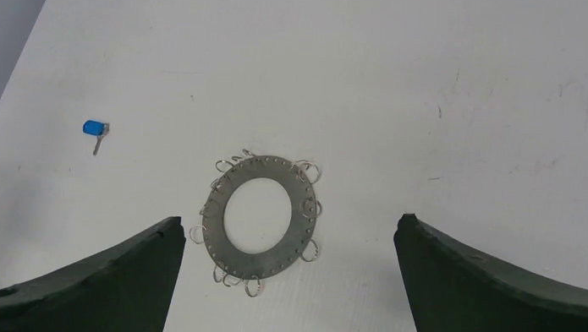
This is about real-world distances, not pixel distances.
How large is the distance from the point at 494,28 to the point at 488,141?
12.1 centimetres

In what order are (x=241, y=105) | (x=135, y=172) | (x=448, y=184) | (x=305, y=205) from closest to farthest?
(x=448, y=184)
(x=305, y=205)
(x=241, y=105)
(x=135, y=172)

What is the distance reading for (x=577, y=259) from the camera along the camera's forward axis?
0.919ft

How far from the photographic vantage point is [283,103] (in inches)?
17.28

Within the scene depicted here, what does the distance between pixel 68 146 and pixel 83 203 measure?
0.381 ft

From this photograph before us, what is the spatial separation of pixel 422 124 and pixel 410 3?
149mm

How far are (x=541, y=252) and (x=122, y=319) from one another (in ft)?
1.04

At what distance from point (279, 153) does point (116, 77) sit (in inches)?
13.42

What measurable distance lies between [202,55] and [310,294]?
1.177 ft

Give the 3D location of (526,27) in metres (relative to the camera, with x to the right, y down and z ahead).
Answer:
(0.223, -0.133, 0.354)

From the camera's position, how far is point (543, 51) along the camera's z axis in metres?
0.34

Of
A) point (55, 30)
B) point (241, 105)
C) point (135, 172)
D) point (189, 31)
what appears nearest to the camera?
point (241, 105)

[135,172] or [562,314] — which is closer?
[562,314]

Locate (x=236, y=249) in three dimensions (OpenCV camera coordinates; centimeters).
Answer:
(-6.4, 9.3, 40.0)

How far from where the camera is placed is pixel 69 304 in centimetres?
7.2

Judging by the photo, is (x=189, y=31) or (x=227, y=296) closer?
(x=227, y=296)

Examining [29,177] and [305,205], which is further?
[29,177]

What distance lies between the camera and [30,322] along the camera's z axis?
0.199 feet

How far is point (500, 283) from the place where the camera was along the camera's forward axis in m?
0.08

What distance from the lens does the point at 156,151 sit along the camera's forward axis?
49.7 cm

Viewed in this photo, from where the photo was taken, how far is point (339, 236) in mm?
361

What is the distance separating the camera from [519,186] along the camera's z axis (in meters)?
0.31

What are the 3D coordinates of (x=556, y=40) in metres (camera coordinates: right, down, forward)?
(0.242, -0.115, 0.339)
